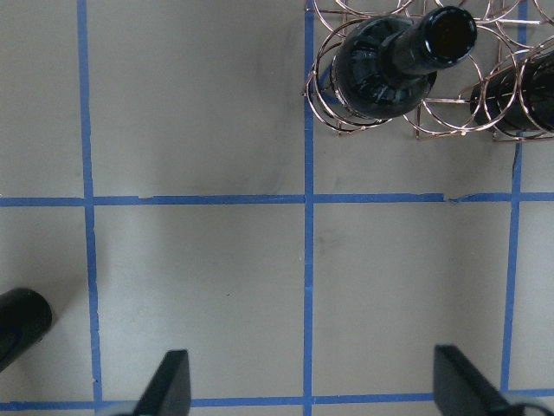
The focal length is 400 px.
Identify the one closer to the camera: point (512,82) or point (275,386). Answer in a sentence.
It's point (512,82).
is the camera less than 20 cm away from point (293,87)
No
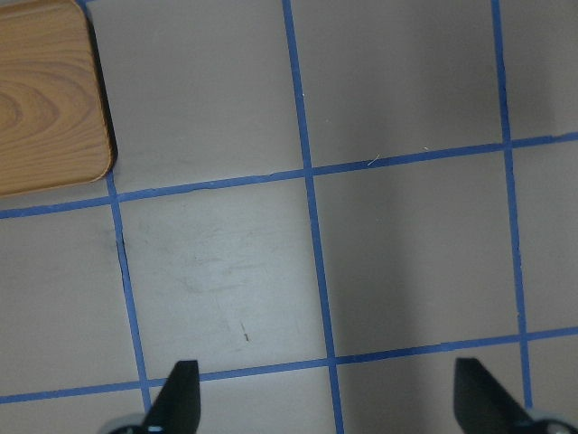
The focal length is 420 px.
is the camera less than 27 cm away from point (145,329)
No
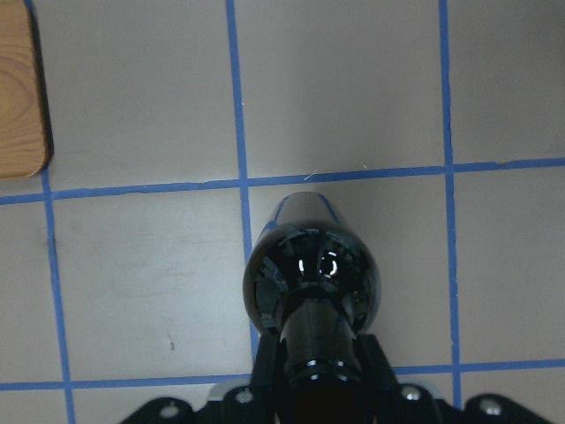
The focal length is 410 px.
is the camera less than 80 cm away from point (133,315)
Yes
